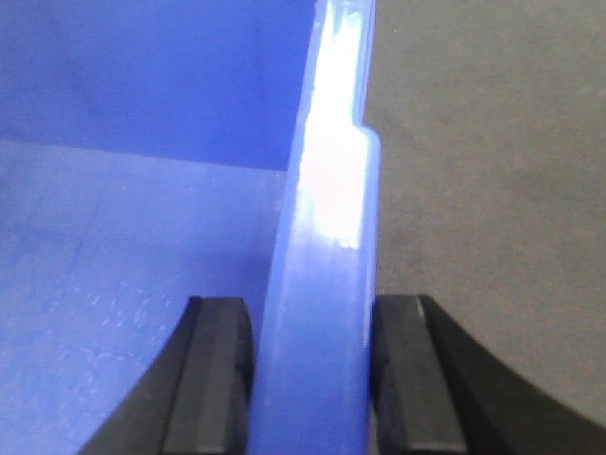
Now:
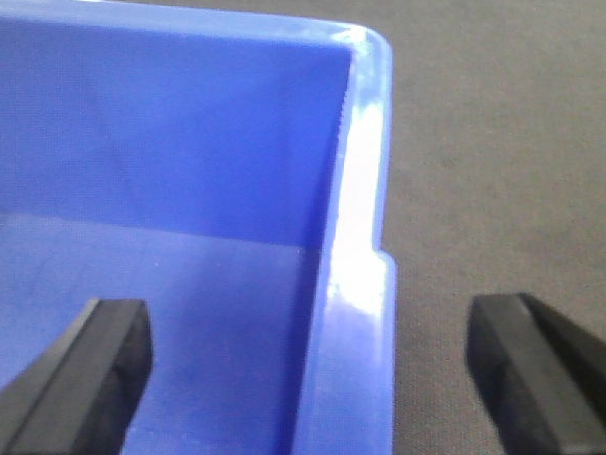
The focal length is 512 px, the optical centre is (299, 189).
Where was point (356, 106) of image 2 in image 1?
moved
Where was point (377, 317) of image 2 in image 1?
moved
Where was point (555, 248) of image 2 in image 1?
[533, 185]
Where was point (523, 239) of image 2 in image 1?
[506, 180]
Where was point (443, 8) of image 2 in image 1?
out of view
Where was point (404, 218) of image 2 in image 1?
[409, 166]
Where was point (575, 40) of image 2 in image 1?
[558, 5]
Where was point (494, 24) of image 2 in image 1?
out of view
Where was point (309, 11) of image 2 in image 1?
out of view
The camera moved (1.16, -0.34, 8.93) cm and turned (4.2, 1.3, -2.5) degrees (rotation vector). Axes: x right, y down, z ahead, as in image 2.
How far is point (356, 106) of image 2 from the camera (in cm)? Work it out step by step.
Match in image 1: it moved, so can't triangulate
Depth by eye ≈ 21.5 cm
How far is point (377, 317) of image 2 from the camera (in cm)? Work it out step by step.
Match in image 1: it moved, so can't triangulate
Depth by eye ≈ 15.7 cm
